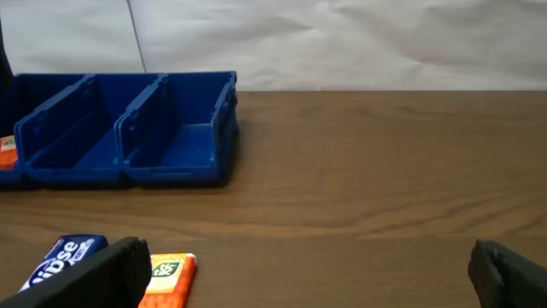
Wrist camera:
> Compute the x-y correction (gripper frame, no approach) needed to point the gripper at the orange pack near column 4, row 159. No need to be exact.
left: 34 cm and down: 13 cm
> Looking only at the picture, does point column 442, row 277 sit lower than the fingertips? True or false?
true
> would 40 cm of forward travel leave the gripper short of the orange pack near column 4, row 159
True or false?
false
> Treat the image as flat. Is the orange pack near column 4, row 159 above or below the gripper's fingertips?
above
